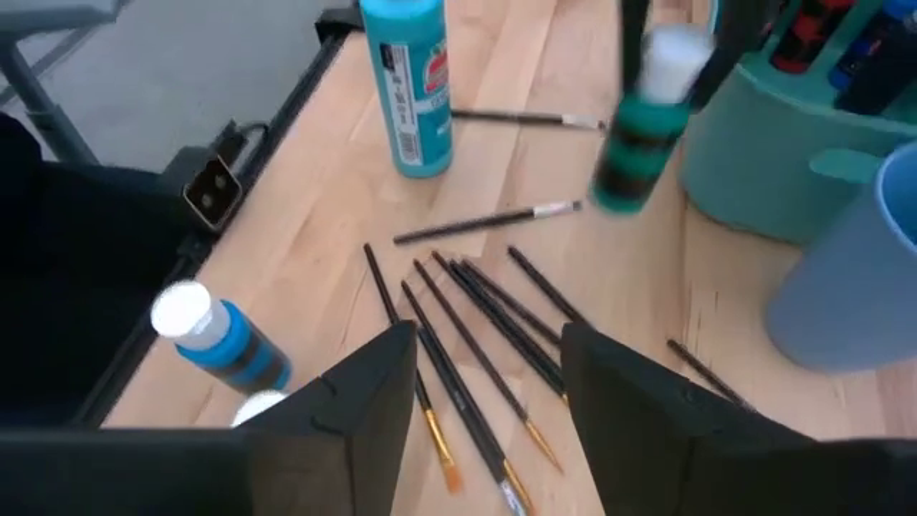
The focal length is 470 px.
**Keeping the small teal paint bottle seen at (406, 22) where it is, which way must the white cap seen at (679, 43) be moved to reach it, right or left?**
left

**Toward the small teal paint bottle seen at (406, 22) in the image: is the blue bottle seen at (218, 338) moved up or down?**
up

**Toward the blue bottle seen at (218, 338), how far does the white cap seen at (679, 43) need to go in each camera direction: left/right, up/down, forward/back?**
20.4 centimetres to the left, 12.5 centimetres down, 3.4 centimetres forward

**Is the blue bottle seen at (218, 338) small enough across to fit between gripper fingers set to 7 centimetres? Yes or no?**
yes

